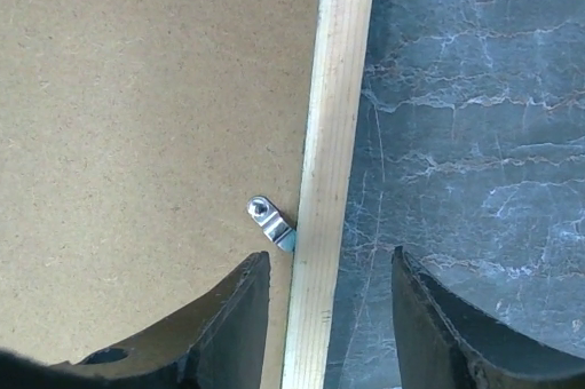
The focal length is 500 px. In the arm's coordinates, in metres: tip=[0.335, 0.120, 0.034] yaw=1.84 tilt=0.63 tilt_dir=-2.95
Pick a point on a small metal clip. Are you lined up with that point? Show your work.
Small metal clip: pixel (261, 209)
Where the gripper would land if lowered vertically: (328, 250)
Error right in the image ≈ -0.021 m
Error up in the image ≈ 0.013 m
Image right, in the arm's axes = (cos(yaw), sin(yaw)) = (cos(1.84), sin(1.84)) = (-0.266, 0.964)
Image up, in the arm's axes = (-sin(yaw), cos(yaw)) = (-0.964, -0.266)
Move = error right · image right + error up · image up = -0.021 · (-0.266, 0.964) + 0.013 · (-0.964, -0.266) = (-0.007, -0.024) m
Goal = tip + move = (0.335, 0.120) + (-0.007, -0.024) = (0.328, 0.096) m
Distance to move = √((-0.007)² + (-0.024)²) = 0.025 m
Lined up (within 0.02 m)? 0.025 ≥ 0.02, so no
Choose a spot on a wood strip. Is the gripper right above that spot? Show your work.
Wood strip: pixel (342, 9)
Where the gripper would land if lowered vertically: (328, 250)
Error right in the image ≈ 0.004 m
Error up in the image ≈ 0.072 m
Image right, in the arm's axes = (cos(yaw), sin(yaw)) = (cos(1.84), sin(1.84)) = (-0.266, 0.964)
Image up, in the arm's axes = (-sin(yaw), cos(yaw)) = (-0.964, -0.266)
Move = error right · image right + error up · image up = 0.004 · (-0.266, 0.964) + 0.072 · (-0.964, -0.266) = (-0.070, -0.015) m
Goal = tip + move = (0.335, 0.120) + (-0.070, -0.015) = (0.265, 0.105) m
Distance to move = √((-0.070)² + (-0.015)²) = 0.072 m
Lined up (within 0.02 m)? 0.072 ≥ 0.02, so no
